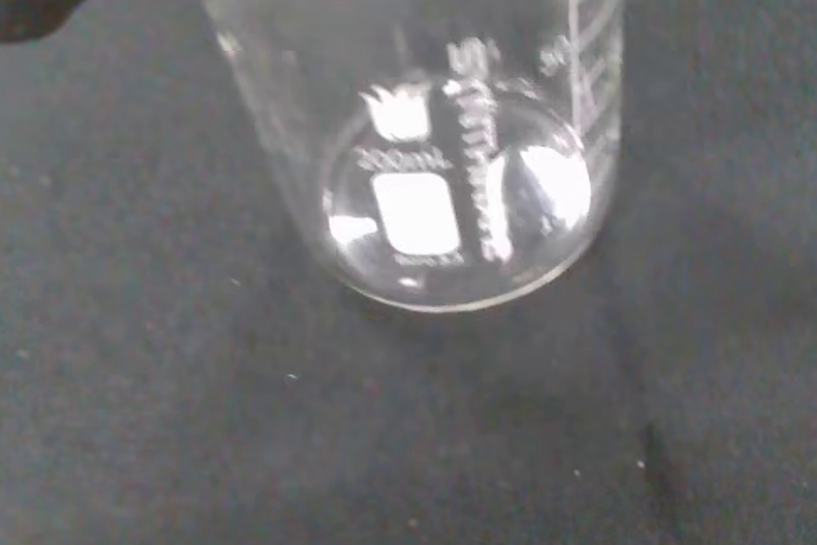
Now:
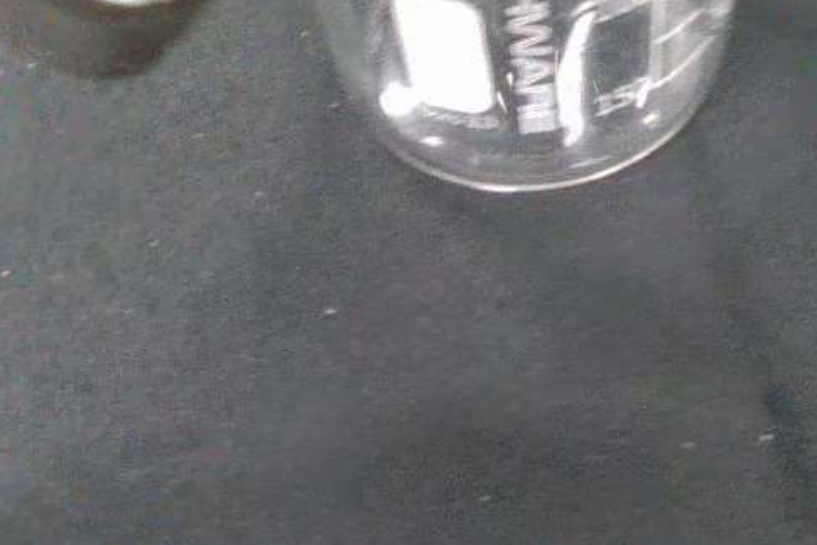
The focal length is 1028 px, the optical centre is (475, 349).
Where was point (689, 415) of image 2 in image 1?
[575, 450]
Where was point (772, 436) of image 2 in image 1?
[644, 462]
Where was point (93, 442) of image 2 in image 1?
[91, 490]
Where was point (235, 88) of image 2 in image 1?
[210, 200]
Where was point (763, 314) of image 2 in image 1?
[636, 367]
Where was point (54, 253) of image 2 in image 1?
[61, 339]
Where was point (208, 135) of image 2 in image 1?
[188, 239]
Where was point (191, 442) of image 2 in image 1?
[171, 487]
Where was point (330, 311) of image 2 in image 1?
[285, 377]
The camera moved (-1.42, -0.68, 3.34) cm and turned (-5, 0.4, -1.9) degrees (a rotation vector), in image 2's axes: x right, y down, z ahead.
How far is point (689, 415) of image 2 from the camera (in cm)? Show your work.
In image 1: (575, 450)
Lens distortion: small
With the camera's turn undone = (575, 450) rotated by (5, -0.4, 1.9) degrees = (565, 363)
Parallax in x = 565 - 689 = -124 px
Pixels from centre = 565 - 475 = 90 px
Depth = (focal length · move right - pixels from centre · move ahead) / parallax = (1028 · (-1.42) - 90 · 3.34) / (-124) = (-1459.76 - 300.6) / (-124) = -1760.36 / (-124) = 14.2 cm
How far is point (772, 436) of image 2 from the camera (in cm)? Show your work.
In image 1: (644, 462)
Lens distortion: small
With the camera's turn undone = (644, 462) rotated by (5, -0.4, 1.9) degrees = (633, 377)
Parallax in x = 633 - 772 = -139 px
Pixels from centre = 633 - 475 = 158 px
Depth = (focal length · move right - pixels from centre · move ahead) / parallax = (1028 · (-1.42) - 158 · 3.34) / (-139) = (-1459.76 - 527.72) / (-139) = -1987.48 / (-139) = 14.3 cm
